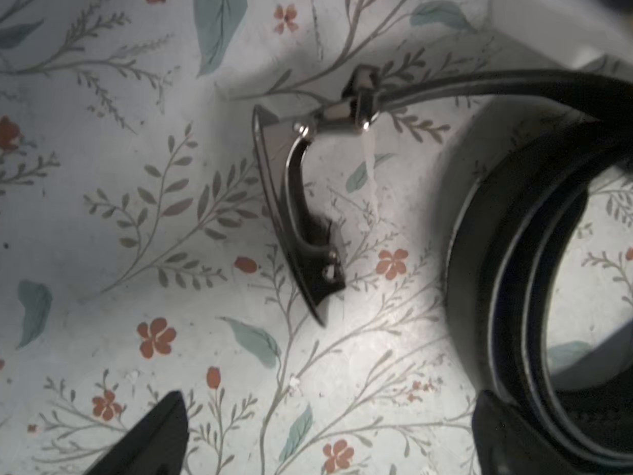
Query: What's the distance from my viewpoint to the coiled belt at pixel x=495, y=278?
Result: 11.9cm
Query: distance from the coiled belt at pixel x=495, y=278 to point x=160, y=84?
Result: 14.1cm
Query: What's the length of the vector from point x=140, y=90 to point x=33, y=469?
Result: 15.9cm
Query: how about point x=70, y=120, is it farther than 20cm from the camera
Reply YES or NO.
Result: NO
